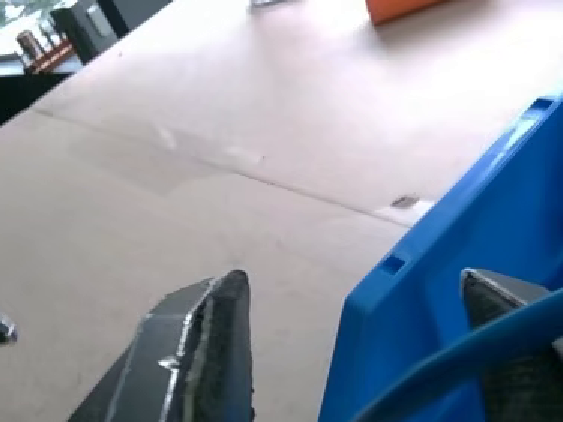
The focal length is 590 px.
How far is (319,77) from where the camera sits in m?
0.483

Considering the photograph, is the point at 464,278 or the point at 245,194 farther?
the point at 245,194

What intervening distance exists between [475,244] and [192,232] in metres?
0.215

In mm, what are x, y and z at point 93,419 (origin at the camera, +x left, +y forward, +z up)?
(20, 62, -22)

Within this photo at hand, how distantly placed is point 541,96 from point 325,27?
1.187 feet

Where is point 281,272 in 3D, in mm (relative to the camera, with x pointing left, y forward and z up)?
(0, 321, -34)

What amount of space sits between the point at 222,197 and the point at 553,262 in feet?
0.710

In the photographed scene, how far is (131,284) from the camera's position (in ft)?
1.176

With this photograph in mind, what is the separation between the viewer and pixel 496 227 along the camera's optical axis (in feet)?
0.689

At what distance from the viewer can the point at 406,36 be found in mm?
480

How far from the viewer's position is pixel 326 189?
1.187 feet

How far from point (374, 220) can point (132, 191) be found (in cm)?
20.3

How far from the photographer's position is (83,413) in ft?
0.207

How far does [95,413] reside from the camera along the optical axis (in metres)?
0.063

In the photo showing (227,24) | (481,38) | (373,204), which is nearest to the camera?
(373,204)

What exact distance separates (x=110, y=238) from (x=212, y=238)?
0.085m

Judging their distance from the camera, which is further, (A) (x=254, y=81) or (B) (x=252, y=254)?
(A) (x=254, y=81)

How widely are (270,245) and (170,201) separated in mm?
107

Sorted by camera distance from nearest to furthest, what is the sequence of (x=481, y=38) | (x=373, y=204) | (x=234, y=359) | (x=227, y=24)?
(x=234, y=359) → (x=373, y=204) → (x=481, y=38) → (x=227, y=24)

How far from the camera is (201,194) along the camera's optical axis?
0.409 meters

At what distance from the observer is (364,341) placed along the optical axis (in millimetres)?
175

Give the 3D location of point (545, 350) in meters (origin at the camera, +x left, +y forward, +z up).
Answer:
(-0.031, 0.068, -0.016)

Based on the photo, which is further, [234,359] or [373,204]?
[373,204]
